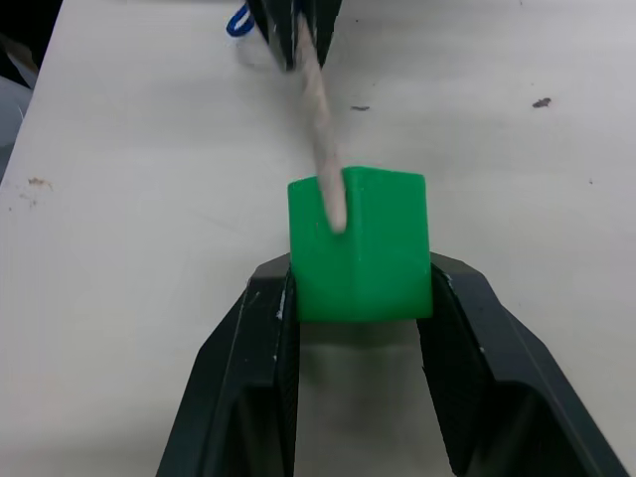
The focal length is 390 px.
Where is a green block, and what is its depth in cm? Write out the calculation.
Pixel: (365, 273)
Opposite edges: (356, 167), (363, 320)
Size in the image = √((363 − 356)² + (320 − 167)²) = 153 px
Real size ≈ 2.8 cm
Distance from the camera = focal length × real size / size in the image = 390 × 2.8 / 153 = 7.1 cm
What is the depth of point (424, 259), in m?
0.078
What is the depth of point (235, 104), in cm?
12.2
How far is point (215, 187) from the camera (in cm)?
11.1
